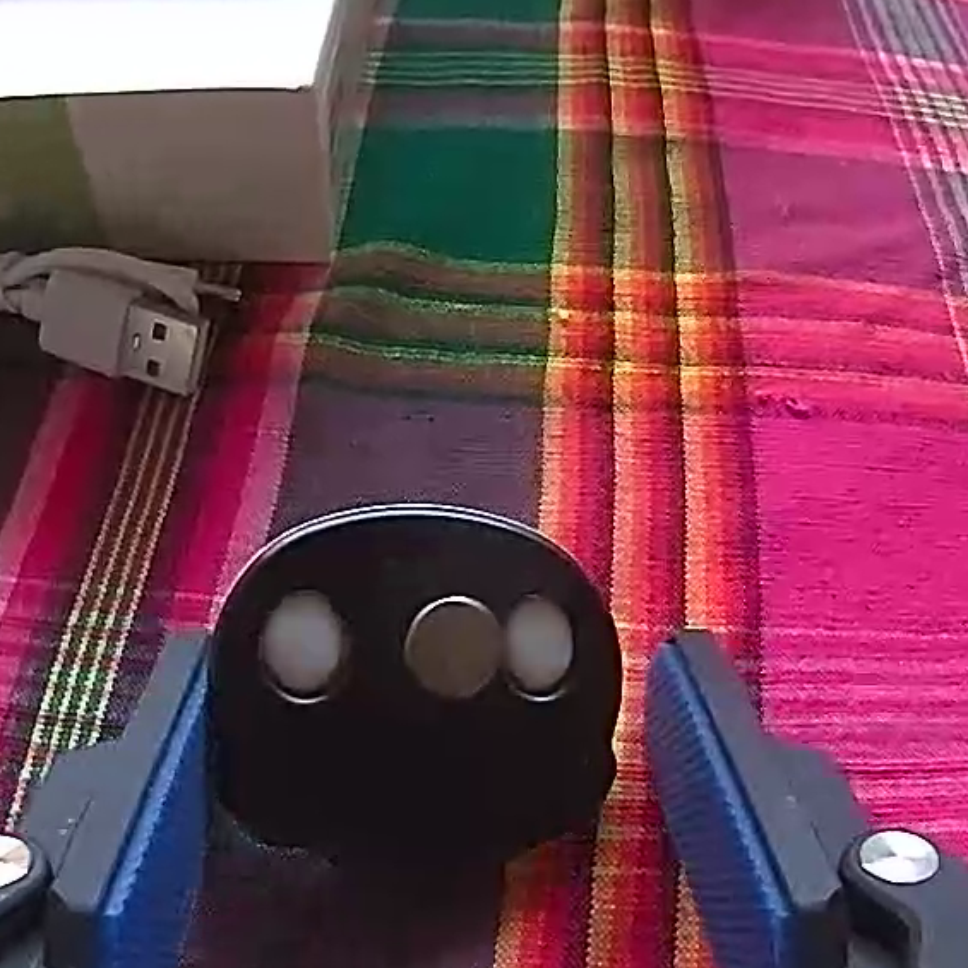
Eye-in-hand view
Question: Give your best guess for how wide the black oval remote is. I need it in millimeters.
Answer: Around 45 millimetres across.

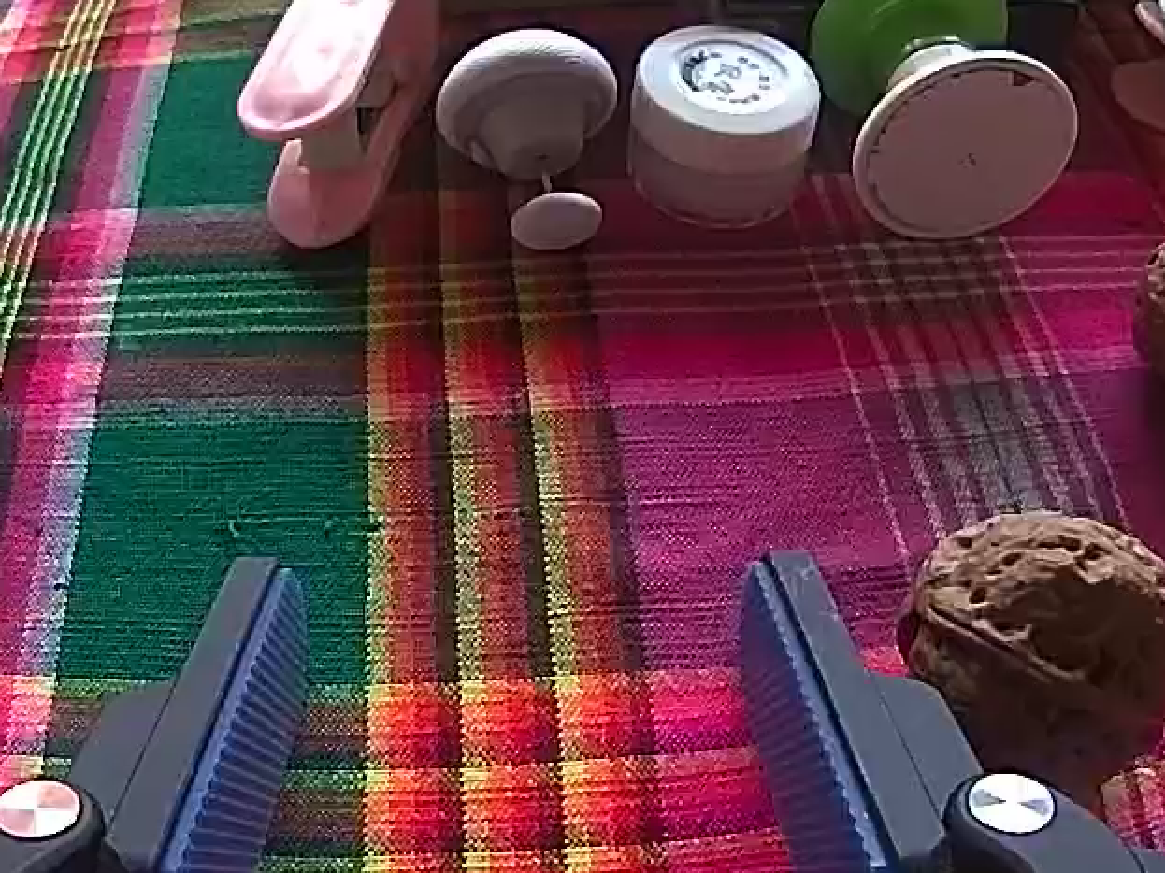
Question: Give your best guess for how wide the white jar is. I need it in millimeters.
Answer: Around 26 millimetres across.

